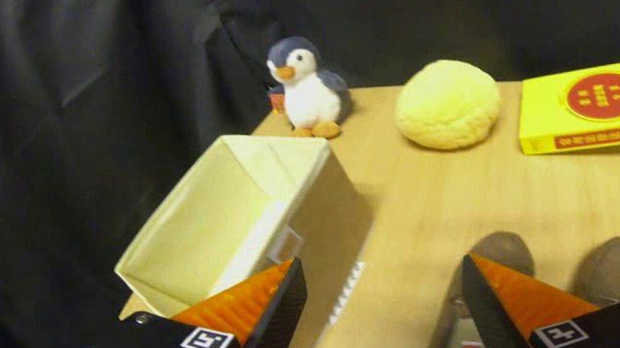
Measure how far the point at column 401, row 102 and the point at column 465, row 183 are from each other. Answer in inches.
Around 7.2 inches, point to point.
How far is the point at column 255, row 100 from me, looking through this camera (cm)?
113.8 centimetres from the camera.
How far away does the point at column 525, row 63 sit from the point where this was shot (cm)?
52.5 centimetres or so.
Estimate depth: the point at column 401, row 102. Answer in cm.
48.1 centimetres or so.
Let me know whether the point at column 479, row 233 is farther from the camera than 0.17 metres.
yes
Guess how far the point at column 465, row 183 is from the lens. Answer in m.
About 0.419 metres from the camera.
